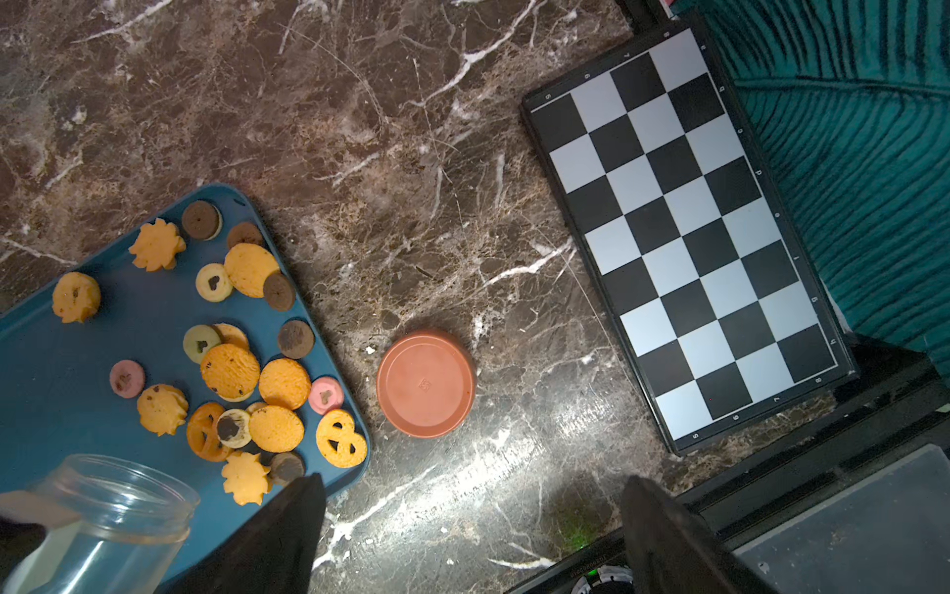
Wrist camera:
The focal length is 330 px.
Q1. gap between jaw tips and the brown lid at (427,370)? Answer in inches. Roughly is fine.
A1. About 7 inches.

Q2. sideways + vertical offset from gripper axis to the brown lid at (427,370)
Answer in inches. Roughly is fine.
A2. Go 1 inch to the left and 3 inches down.

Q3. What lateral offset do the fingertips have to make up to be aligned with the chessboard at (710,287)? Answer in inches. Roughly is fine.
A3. Something like 7 inches to the right.

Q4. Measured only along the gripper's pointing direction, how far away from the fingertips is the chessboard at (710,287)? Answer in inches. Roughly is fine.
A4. I'd say 6 inches.

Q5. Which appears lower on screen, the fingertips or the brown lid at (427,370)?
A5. In the picture, the fingertips appear lower than the brown lid at (427,370).

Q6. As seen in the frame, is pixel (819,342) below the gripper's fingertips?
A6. No.

